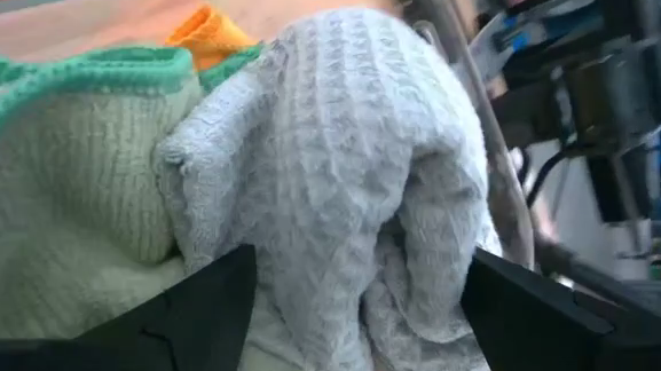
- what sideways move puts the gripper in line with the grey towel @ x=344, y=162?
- 0.6 centimetres left
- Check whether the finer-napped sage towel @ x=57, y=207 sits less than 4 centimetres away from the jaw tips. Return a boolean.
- False
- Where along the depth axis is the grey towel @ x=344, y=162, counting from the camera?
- 7.9 centimetres
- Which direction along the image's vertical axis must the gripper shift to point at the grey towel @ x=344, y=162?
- Up
